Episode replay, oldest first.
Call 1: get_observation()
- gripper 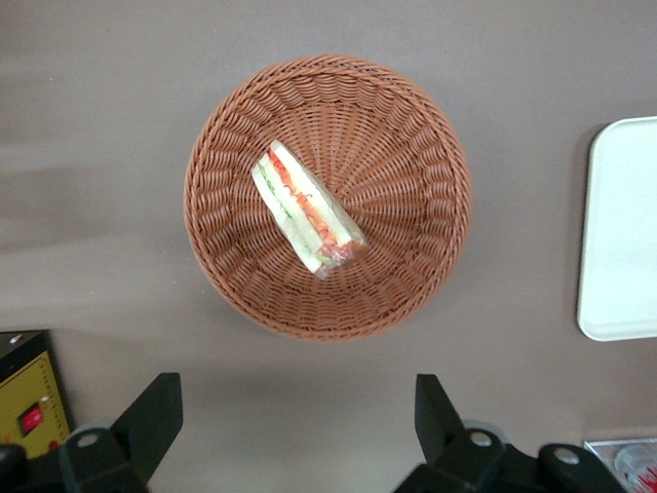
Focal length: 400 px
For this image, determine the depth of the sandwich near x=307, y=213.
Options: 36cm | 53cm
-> 36cm
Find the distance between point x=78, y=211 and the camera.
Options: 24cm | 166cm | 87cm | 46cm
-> 46cm
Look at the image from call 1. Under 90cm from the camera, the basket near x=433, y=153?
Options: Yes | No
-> Yes
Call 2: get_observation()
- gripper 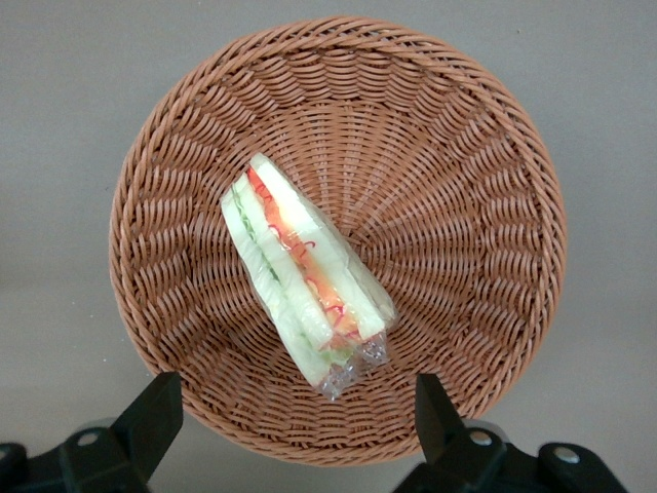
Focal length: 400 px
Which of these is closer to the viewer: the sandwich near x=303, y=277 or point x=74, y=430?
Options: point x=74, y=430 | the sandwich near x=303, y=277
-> the sandwich near x=303, y=277
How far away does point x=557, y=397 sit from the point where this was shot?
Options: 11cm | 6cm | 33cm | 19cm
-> 33cm
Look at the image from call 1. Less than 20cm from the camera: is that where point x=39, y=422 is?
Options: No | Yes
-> No
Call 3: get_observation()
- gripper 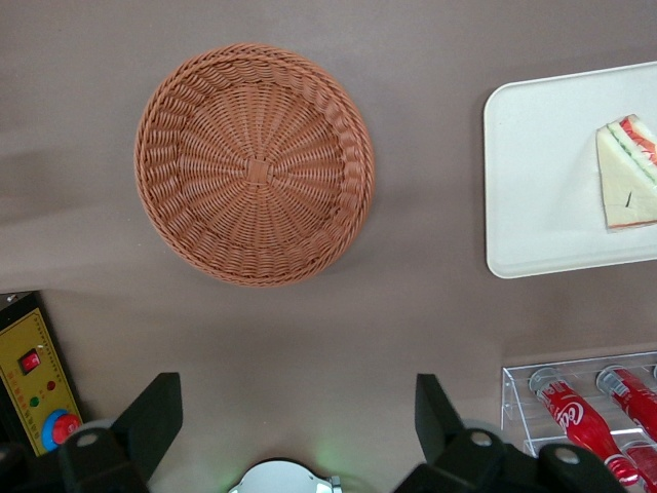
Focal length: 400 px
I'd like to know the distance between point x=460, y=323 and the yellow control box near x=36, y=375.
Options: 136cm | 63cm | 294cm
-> 63cm
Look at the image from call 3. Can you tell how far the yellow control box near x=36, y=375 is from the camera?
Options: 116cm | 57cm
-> 57cm
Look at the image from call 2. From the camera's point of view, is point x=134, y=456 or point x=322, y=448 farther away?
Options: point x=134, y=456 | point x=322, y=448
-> point x=322, y=448
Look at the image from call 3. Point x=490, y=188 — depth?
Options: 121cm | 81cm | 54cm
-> 54cm
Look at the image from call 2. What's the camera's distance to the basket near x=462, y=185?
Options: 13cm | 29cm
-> 29cm
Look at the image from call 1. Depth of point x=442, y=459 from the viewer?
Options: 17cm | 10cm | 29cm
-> 10cm
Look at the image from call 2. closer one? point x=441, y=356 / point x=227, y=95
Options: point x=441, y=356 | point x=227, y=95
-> point x=227, y=95
